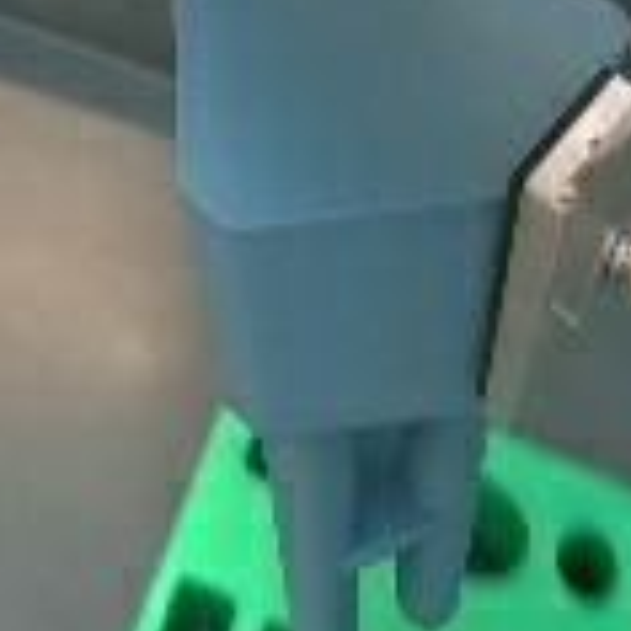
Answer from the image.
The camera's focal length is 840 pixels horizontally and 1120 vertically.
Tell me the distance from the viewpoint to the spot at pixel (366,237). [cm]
I'd estimate 12.6 cm.
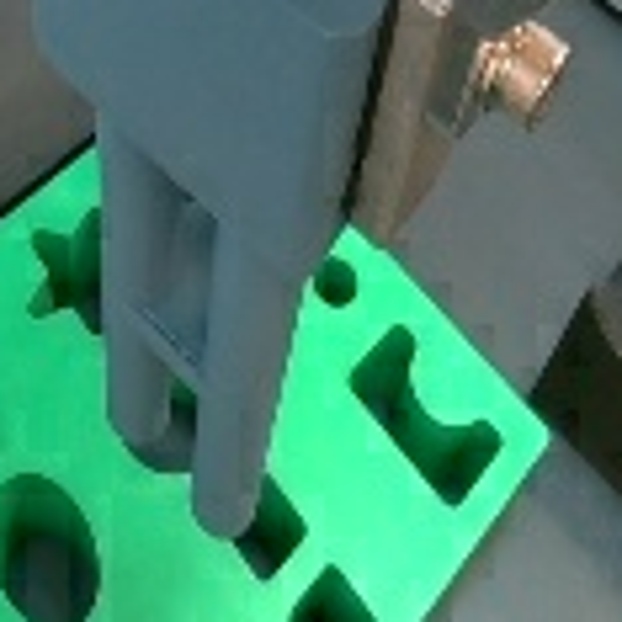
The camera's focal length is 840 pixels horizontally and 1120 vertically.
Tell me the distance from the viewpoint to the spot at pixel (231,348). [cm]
I'd estimate 17.6 cm.
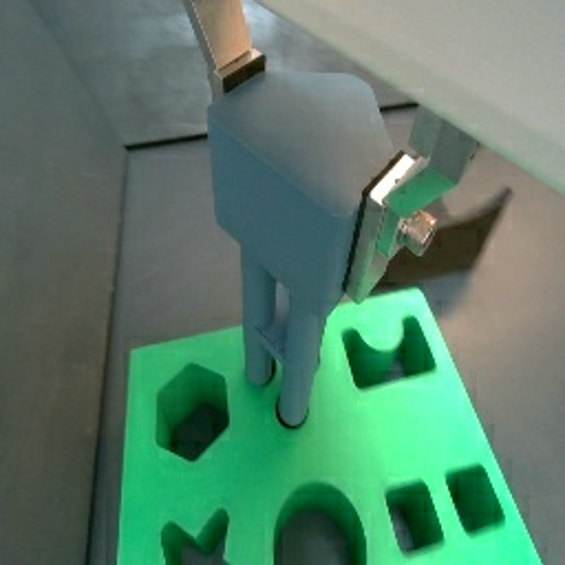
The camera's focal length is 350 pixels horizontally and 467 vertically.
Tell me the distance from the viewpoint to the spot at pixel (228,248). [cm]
I'd estimate 37.1 cm.
